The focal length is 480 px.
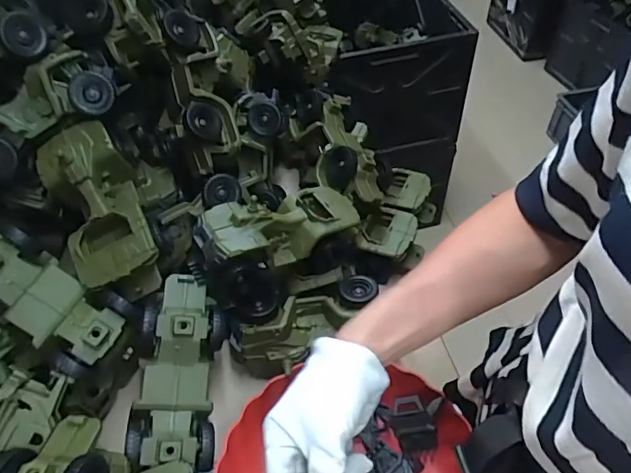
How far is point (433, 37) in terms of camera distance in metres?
1.112

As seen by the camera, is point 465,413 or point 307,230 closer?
point 465,413

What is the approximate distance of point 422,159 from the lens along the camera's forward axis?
1379 mm

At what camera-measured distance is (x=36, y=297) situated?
44.5 cm

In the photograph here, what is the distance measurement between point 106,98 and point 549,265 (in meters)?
0.441

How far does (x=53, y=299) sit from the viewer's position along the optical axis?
1.471ft

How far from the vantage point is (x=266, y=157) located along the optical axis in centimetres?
62.2

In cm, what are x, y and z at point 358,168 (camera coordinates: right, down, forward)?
(5.3, -8.5, 59.7)

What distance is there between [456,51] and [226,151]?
80.2 centimetres

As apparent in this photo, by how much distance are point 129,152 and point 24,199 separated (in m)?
0.134

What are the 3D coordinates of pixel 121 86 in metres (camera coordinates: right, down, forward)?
(-0.204, -0.158, 0.509)

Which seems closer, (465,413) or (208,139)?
(465,413)

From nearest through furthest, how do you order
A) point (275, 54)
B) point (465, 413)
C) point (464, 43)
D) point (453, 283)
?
point (453, 283)
point (465, 413)
point (275, 54)
point (464, 43)

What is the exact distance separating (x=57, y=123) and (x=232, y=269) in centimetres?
23.6

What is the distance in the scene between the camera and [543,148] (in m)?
2.256

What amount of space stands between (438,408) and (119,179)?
402 millimetres

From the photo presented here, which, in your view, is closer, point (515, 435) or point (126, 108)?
point (515, 435)

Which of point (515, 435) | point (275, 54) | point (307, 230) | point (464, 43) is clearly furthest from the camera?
point (464, 43)

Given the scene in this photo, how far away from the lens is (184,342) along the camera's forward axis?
475 millimetres

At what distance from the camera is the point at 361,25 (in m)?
1.400

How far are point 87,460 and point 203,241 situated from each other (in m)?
0.208

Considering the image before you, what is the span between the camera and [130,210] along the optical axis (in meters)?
0.473

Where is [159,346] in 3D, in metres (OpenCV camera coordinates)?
(-0.155, 0.109, 0.479)
